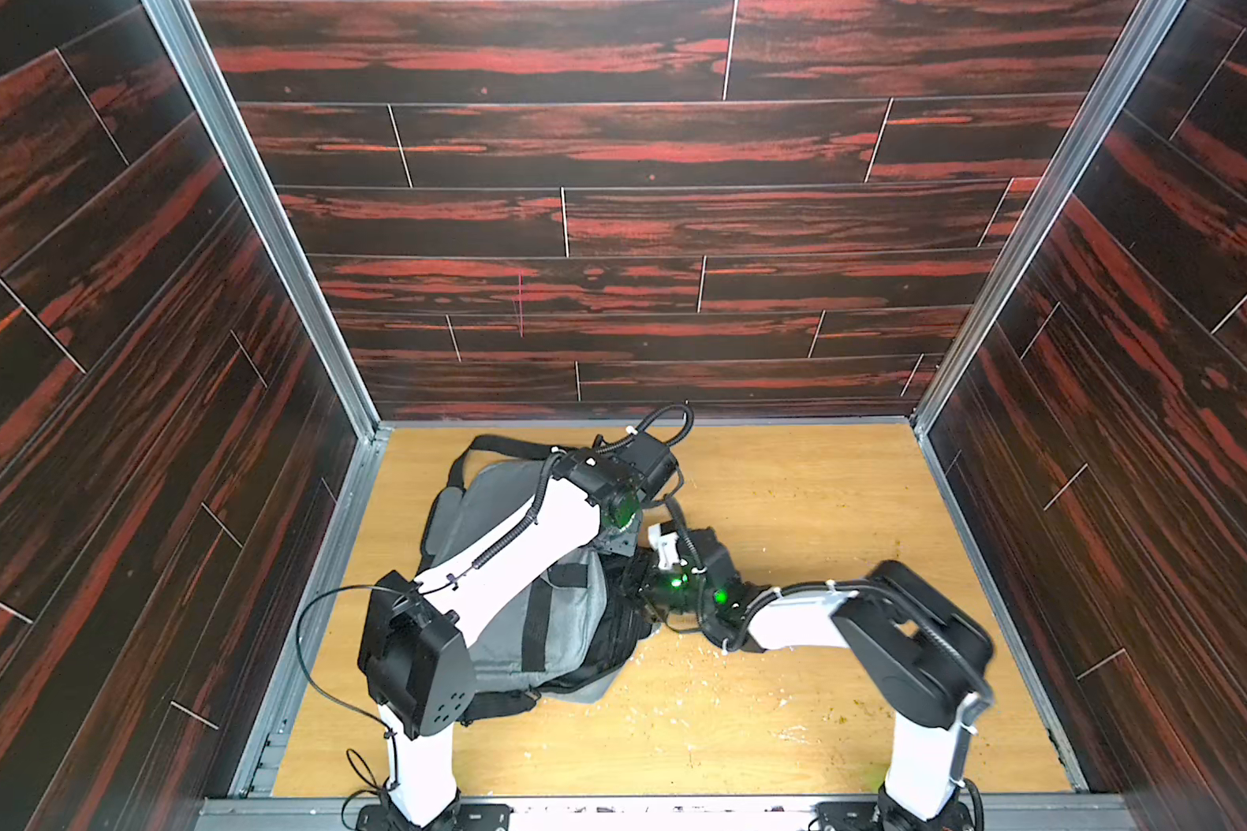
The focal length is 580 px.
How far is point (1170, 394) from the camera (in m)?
0.691
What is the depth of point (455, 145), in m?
0.819
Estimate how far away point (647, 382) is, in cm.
116.4
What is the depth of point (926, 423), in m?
1.243
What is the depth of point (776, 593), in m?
0.663
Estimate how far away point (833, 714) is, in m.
0.853
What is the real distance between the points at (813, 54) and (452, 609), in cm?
79.6
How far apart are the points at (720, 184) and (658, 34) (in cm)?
21.1
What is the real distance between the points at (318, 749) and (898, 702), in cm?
77.2
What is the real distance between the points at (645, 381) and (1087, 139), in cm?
74.9
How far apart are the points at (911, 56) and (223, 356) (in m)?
1.006
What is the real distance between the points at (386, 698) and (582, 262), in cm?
72.5
